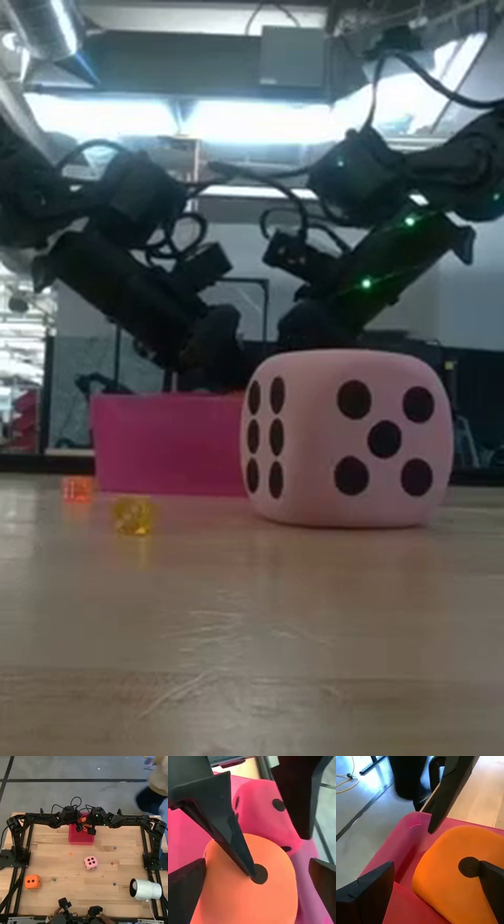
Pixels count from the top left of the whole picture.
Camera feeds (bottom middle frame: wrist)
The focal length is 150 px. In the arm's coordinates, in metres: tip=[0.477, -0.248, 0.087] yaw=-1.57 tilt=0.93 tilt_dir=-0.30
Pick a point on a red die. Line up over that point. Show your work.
Red die: at (276, 816)
Where the gripper would land: (255, 868)
Error right in the image ≈ 0.030 m
Error up in the image ≈ 0.063 m
Image right, in the arm's axes = (cos(yaw), sin(yaw)) = (cos(-1.57), sin(-1.57)) = (0.001, -1.000)
Image up, in the arm's axes = (-sin(yaw), cos(yaw)) = (1.000, 0.001)
Move = error right × image right + error up × image up = 0.030 × (0.001, -1.000) + 0.063 × (1.000, 0.001) = (0.063, -0.030) m
Goal = tip + move = (0.477, -0.248) + (0.063, -0.030) = (0.540, -0.278) m
Distance to move = √(0.063² + (-0.030)²) = 0.070 m
Already lined up (within 0.02 m)? 0.070 ≥ 0.02, so no
